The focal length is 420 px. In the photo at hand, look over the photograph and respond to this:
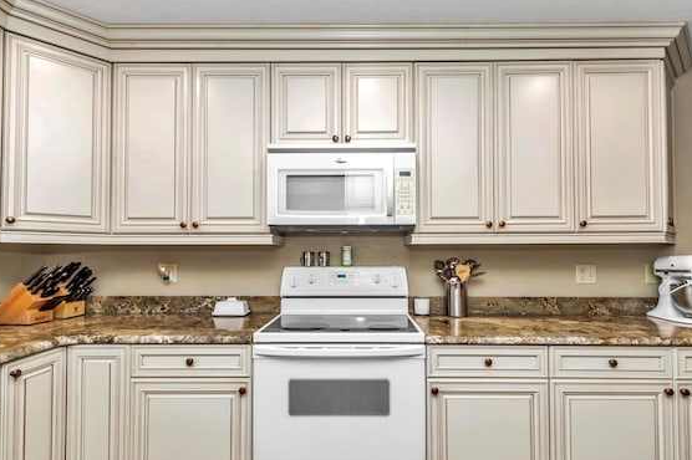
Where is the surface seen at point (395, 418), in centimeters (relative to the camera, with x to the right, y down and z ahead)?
(21, 79, 175)

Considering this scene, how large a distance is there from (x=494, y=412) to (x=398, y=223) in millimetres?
931

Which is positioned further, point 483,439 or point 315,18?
point 315,18

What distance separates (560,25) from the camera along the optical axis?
2.06 metres

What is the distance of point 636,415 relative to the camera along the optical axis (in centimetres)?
169

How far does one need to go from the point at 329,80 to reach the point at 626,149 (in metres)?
1.51

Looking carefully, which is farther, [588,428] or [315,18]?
[315,18]

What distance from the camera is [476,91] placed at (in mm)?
2138

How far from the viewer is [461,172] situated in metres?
2.11

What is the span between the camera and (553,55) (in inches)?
82.8

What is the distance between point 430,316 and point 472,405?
2.07 ft

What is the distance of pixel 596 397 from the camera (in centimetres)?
171

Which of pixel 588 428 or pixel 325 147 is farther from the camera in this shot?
pixel 325 147

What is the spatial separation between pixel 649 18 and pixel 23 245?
3.40m

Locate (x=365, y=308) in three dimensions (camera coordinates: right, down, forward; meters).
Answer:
(0.10, 0.40, 2.15)

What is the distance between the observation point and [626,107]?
2.07m

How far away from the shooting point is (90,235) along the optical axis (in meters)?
2.12

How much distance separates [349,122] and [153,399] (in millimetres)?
1546

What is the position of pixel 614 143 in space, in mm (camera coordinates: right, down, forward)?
(1325, -426, 2065)

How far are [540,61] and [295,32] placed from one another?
1.23 m

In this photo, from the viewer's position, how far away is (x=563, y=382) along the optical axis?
172 cm
